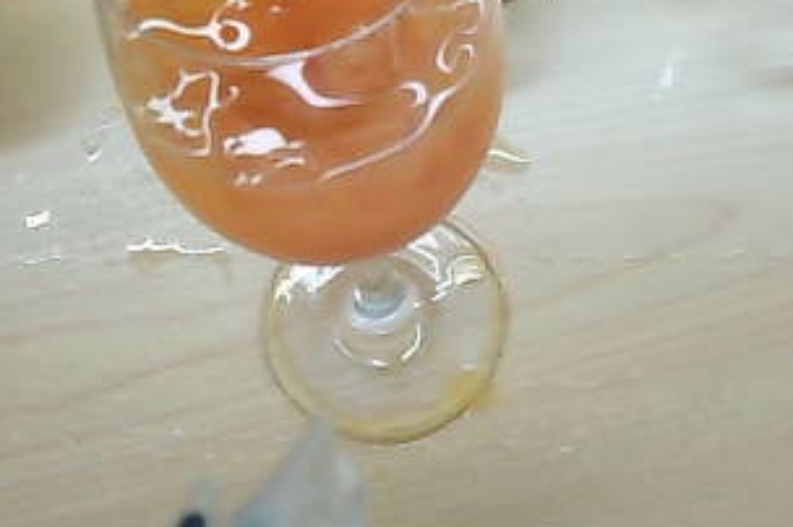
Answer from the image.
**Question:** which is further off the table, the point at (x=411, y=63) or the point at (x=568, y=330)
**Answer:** point at (x=411, y=63)

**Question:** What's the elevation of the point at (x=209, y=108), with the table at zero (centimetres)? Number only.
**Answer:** 17.8

